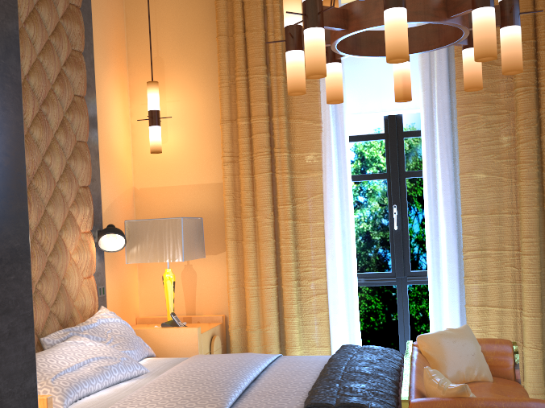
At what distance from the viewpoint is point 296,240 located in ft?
16.9

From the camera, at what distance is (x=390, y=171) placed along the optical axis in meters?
5.40

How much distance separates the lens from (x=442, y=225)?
4.95 m

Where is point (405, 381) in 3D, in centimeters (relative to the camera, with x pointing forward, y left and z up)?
(316, -59, -79)

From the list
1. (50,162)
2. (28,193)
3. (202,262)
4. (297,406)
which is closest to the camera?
(297,406)

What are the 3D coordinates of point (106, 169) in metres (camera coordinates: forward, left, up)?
(5.09, 1.19, 0.25)

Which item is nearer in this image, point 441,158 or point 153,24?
point 441,158

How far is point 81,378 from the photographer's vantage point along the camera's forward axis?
3.41 metres

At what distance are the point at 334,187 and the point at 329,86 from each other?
151cm

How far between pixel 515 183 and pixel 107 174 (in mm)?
2823

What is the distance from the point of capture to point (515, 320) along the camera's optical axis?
484 centimetres

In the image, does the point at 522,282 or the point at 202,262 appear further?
the point at 202,262

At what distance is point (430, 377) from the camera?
9.98 ft

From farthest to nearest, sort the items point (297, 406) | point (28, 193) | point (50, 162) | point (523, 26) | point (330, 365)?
point (523, 26), point (50, 162), point (28, 193), point (330, 365), point (297, 406)

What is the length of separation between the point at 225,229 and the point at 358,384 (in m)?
2.22

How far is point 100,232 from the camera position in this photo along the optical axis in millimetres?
4657

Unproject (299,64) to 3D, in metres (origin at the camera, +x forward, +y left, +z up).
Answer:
(3.36, -0.12, 0.65)

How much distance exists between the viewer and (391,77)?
5.40m

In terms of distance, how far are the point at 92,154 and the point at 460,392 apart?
9.68 ft

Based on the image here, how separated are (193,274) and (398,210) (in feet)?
5.34

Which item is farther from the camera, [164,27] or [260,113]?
[164,27]

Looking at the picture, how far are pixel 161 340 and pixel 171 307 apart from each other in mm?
298

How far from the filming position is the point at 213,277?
17.8ft
